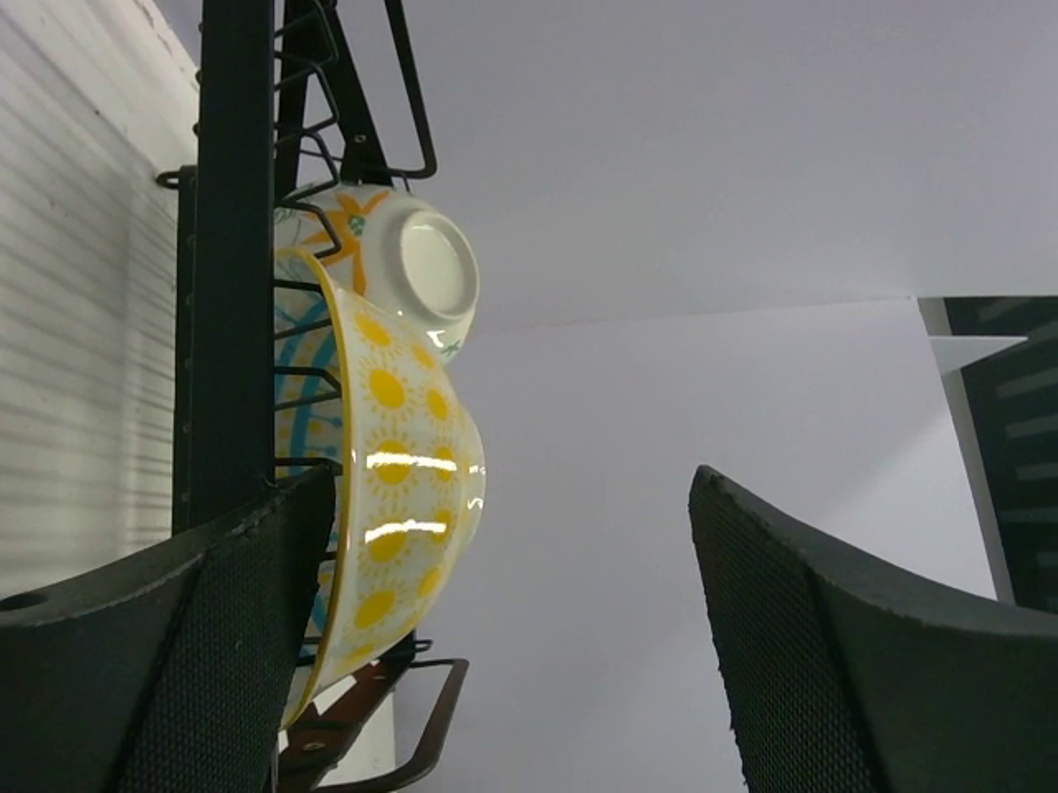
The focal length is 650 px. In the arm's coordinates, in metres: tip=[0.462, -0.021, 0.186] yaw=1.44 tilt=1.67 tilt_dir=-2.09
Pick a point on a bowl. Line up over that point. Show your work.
Bowl: at (369, 405)
Spot straight below the gripper: (437, 515)
Offset right in the image ≈ -0.020 m
Offset up in the image ≈ -0.022 m (measured parallel to the ground, though from here the point appears above the landing spot)
Image right, in the arm's axes = (cos(yaw), sin(yaw)) = (cos(1.44), sin(1.44)) = (0.130, 0.991)
Image up, in the arm's axes = (-sin(yaw), cos(yaw)) = (-0.991, 0.130)
Move = offset right × image right + offset up × image up = -0.020 × (0.130, 0.991) + (-0.022) × (-0.991, 0.130) = (0.019, -0.023) m
Target = tip + move = (0.462, -0.021) + (0.019, -0.023) = (0.481, -0.044) m
Distance to move = √(0.019² + (-0.023)²) = 0.030 m
Lined up to begin with (within 0.02 m)? 0.030 ≥ 0.02, so no
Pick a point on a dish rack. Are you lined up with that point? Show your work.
Dish rack: at (255, 136)
Spot straight below the gripper: (437, 515)
Offset right in the image ≈ -0.098 m
Offset up in the image ≈ -0.018 m (measured parallel to the ground, though from here the point appears above the landing spot)
Image right, in the arm's axes = (cos(yaw), sin(yaw)) = (cos(1.44), sin(1.44)) = (0.130, 0.991)
Image up, in the arm's axes = (-sin(yaw), cos(yaw)) = (-0.991, 0.130)
Move = offset right × image right + offset up × image up = -0.098 × (0.130, 0.991) + (-0.018) × (-0.991, 0.130) = (0.005, -0.099) m
Target = tip + move = (0.462, -0.021) + (0.005, -0.099) = (0.467, -0.120) m
Distance to move = √(0.005² + (-0.099)²) = 0.099 m
Lined up (within 0.02 m)? 0.099 ≥ 0.02, so no
